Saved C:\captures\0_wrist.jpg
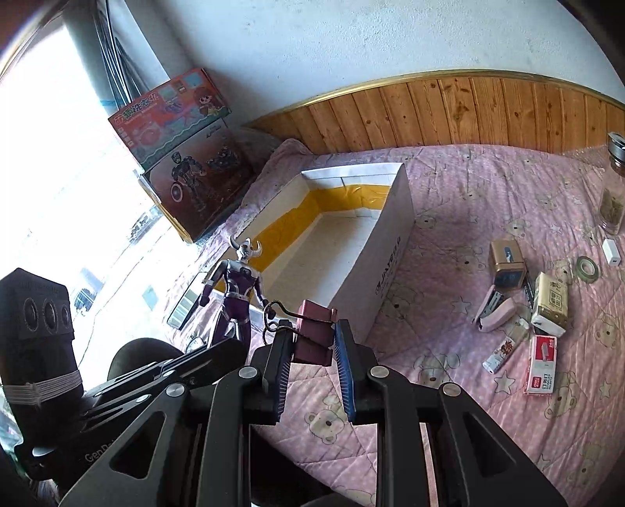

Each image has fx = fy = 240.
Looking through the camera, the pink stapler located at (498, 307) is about 0.224m away.
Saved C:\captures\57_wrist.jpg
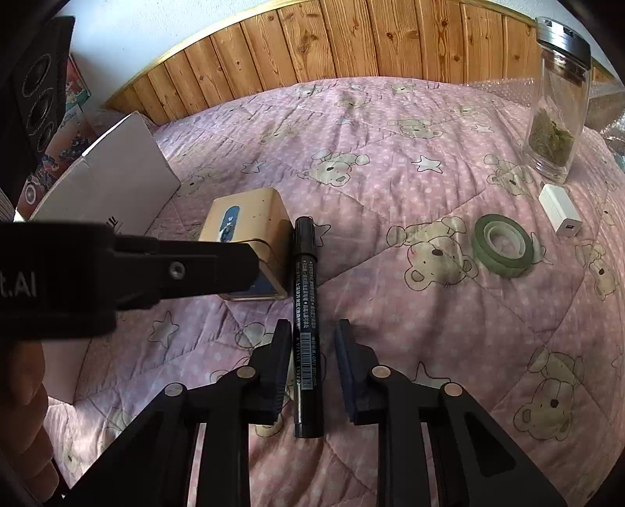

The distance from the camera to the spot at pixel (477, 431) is 0.046m.
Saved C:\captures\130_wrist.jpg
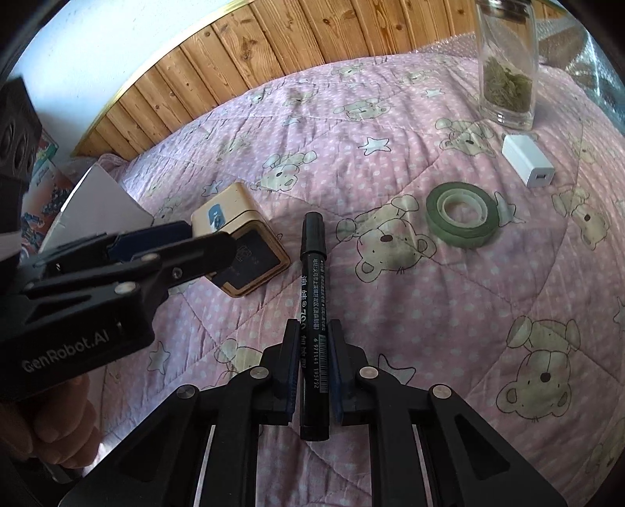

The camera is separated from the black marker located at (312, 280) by 0.129m.
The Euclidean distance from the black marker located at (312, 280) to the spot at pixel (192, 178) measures 0.259m.
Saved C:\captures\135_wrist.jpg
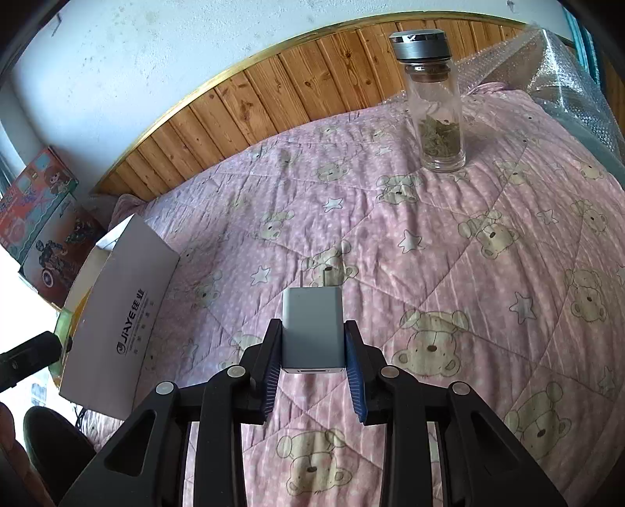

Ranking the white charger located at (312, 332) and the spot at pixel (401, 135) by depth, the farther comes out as the spot at pixel (401, 135).
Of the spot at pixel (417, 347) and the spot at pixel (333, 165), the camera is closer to the spot at pixel (417, 347).
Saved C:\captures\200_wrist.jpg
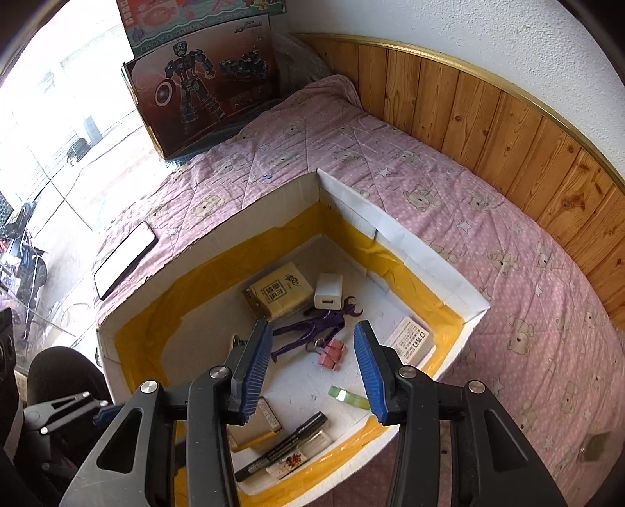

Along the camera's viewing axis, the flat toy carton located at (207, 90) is 0.495m out.
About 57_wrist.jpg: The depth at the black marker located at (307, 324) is 0.120m.
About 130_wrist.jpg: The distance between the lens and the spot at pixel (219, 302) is 0.163m.
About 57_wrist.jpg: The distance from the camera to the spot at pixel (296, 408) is 0.099m.
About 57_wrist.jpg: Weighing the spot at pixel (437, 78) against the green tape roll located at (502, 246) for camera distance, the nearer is the green tape roll located at (502, 246).
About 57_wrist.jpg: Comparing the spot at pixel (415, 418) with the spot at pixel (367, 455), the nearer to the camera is the spot at pixel (415, 418).
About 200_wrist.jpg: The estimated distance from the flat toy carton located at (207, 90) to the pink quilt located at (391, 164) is 0.542m.
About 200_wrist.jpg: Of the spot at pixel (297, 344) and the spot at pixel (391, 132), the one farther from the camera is the spot at pixel (391, 132).
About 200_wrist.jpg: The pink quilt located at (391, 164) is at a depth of 0.431m.
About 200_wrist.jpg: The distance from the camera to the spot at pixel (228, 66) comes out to 0.483m.
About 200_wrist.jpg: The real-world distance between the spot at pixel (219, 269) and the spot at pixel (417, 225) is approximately 0.292m.
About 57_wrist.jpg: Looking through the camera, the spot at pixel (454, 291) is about 0.121m away.
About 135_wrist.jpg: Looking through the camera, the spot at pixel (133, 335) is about 0.268m away.
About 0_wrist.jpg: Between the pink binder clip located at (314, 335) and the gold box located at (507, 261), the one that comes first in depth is the pink binder clip.
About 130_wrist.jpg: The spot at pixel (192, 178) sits 0.285m from the camera.
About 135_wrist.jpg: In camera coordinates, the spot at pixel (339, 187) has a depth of 0.323m.
